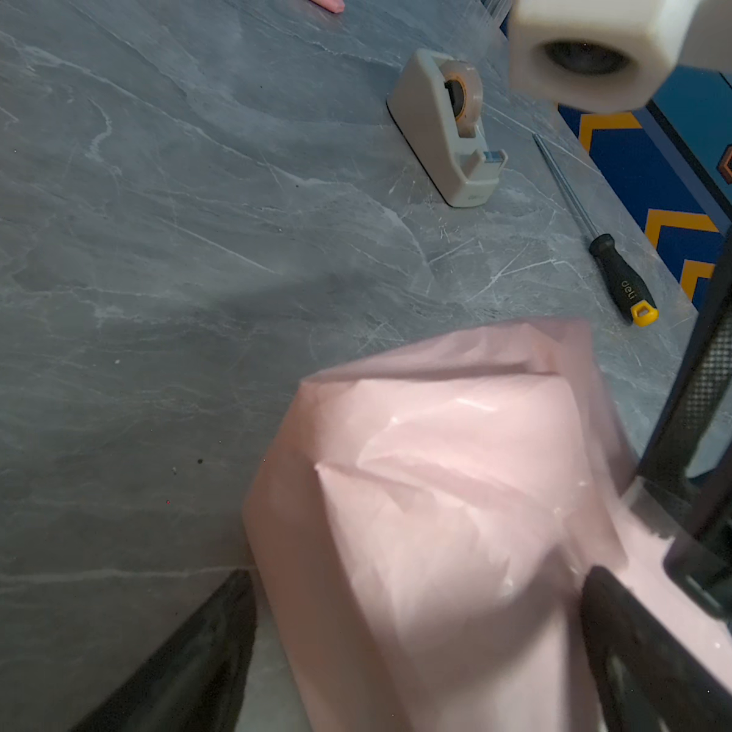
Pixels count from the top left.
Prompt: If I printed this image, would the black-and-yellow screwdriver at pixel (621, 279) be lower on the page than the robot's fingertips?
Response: No.

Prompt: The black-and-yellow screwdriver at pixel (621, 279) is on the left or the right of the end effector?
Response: Right.

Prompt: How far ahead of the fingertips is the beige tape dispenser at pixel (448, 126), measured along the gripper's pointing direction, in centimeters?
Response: About 31.4 centimeters.

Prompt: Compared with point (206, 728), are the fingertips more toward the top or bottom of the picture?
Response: Top.

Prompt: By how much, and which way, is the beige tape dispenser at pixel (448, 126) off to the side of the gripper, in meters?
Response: Right by 0.028 meters.

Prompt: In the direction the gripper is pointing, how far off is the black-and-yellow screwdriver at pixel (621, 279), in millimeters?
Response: About 335 millimeters.

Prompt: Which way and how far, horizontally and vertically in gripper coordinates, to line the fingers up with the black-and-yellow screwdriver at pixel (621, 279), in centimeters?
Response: Right by 20.6 centimeters / down by 2.9 centimeters.

